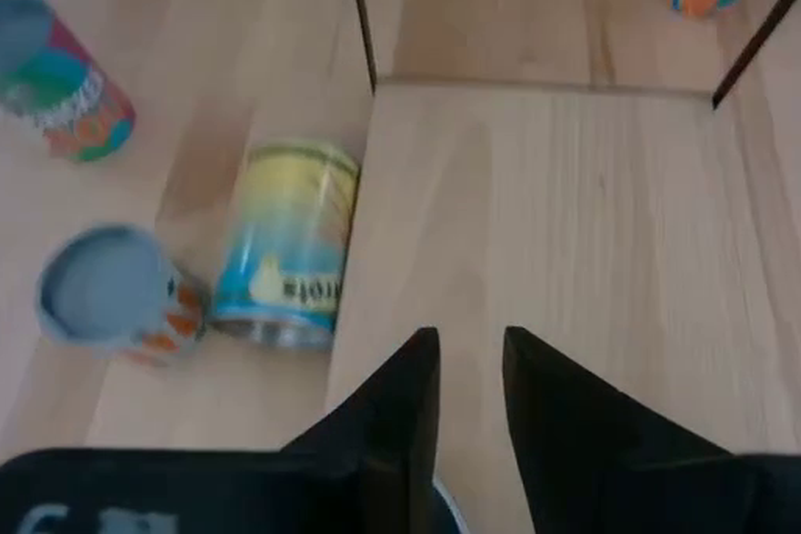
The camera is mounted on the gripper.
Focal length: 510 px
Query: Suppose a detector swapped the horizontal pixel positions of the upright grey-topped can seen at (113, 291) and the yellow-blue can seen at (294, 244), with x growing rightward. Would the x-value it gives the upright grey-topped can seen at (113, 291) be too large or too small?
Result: Too large.
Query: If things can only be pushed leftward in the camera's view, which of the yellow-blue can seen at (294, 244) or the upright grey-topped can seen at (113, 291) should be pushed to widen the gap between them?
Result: The upright grey-topped can.
